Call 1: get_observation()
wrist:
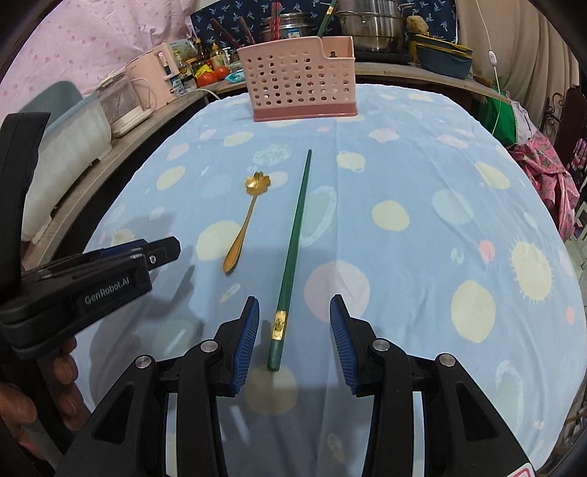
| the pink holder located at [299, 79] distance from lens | 28.9 centimetres |
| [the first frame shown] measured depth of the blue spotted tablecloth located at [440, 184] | 19.8 centimetres |
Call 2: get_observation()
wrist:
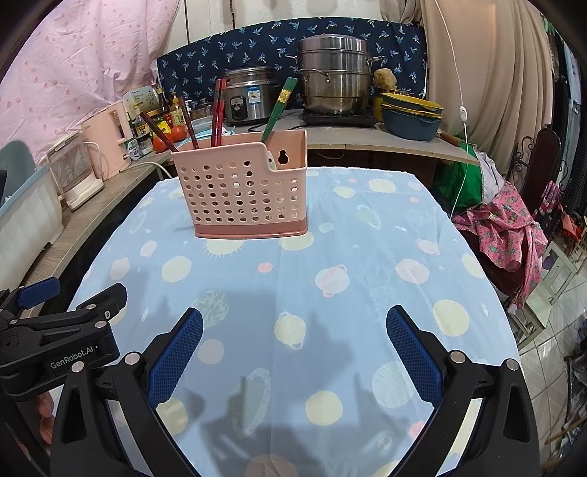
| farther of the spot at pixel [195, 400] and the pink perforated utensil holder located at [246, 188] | the pink perforated utensil holder located at [246, 188] |
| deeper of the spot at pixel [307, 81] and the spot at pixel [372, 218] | the spot at pixel [307, 81] |
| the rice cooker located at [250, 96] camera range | 74.5 centimetres |
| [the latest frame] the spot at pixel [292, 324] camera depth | 23.3 centimetres |
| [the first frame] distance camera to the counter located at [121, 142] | 44.4 centimetres |
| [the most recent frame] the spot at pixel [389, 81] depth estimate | 68.8 centimetres |
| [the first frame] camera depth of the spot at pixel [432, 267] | 14.9 centimetres |
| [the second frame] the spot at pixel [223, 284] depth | 27.6 centimetres |
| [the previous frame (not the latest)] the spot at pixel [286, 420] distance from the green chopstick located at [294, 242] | 13.2 centimetres |
